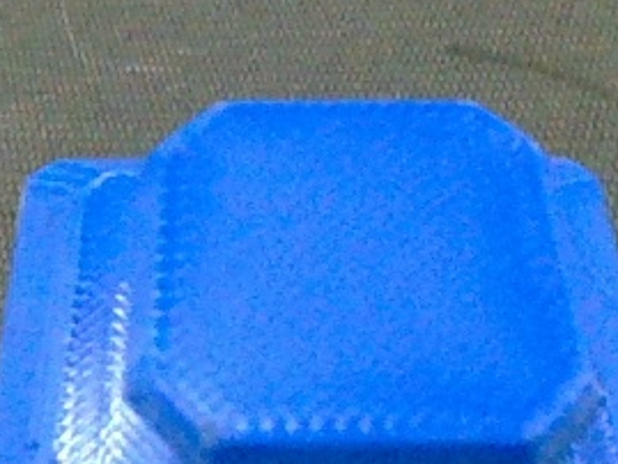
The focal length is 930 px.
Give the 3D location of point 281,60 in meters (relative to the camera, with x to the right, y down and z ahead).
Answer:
(-0.006, -0.033, 0.184)

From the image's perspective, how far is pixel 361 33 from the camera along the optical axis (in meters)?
0.190

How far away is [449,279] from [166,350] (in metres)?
0.018

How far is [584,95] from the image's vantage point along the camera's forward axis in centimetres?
18.0

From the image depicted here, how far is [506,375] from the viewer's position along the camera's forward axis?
53mm

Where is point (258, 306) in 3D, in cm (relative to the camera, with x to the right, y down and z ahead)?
(-0.3, 0.5, 5.6)

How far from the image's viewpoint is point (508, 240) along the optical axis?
2.43 inches

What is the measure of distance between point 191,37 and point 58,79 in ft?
0.092

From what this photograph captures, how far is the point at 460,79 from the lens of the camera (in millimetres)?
181

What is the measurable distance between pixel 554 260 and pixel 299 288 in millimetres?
16

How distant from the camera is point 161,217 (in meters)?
0.060

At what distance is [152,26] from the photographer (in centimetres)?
19.1

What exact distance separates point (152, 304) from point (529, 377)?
0.022m

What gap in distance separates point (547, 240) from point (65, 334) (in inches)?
1.37

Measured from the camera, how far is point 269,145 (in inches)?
2.67

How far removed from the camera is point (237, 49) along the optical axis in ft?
0.611

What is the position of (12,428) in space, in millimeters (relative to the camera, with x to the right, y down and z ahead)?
(-21, 14, 64)
